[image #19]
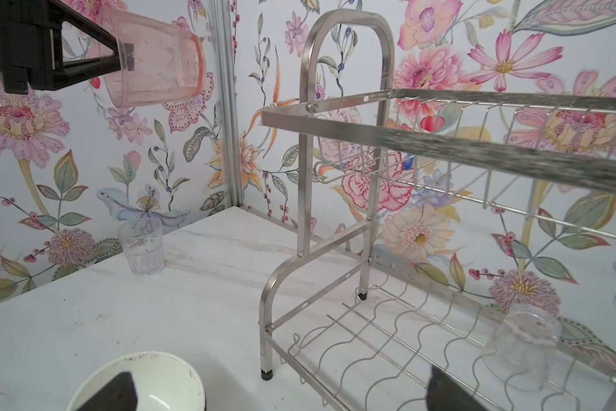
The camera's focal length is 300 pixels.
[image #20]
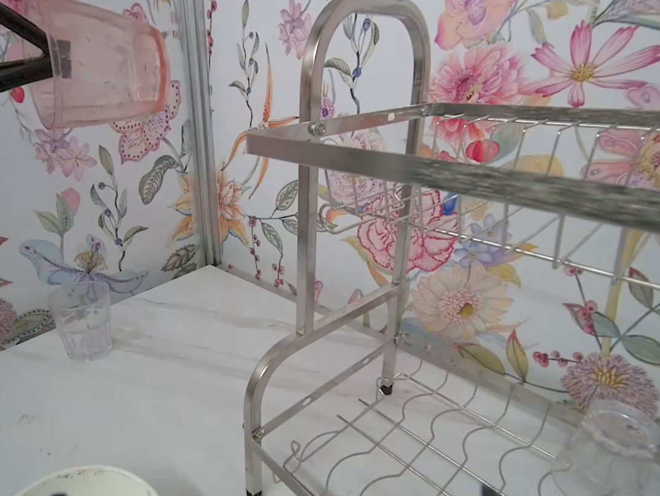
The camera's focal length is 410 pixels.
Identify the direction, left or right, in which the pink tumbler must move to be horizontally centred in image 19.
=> right
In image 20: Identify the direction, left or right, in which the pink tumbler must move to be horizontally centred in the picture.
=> right
